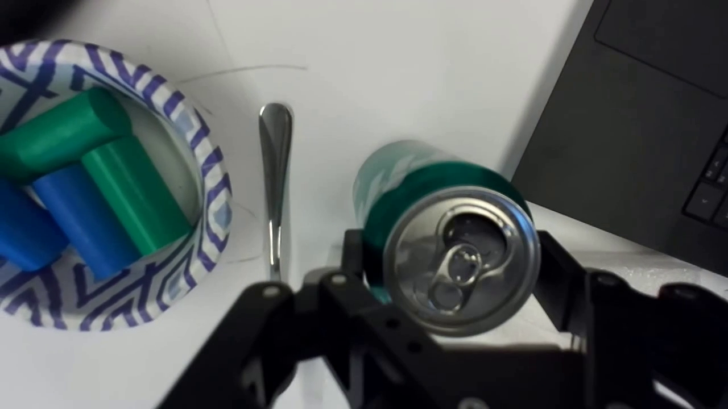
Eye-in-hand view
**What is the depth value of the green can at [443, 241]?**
approximately 13.7 cm

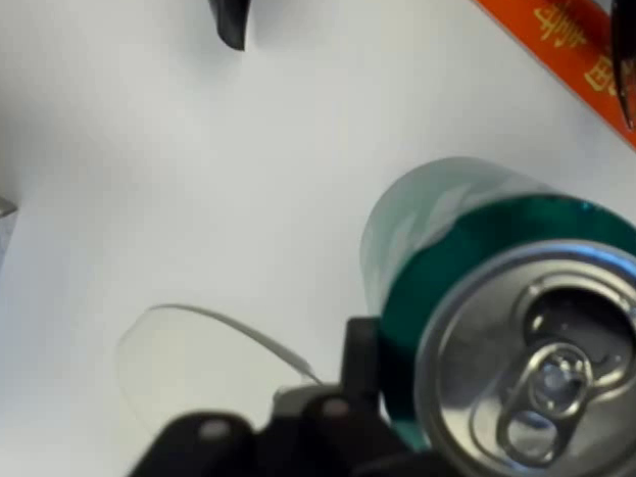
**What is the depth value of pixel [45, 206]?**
approximately 30.8 cm

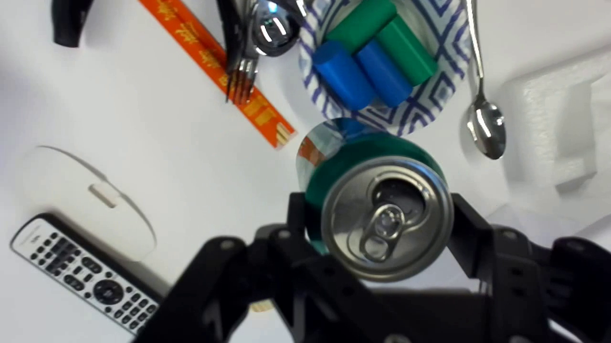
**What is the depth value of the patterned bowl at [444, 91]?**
approximately 32.0 cm

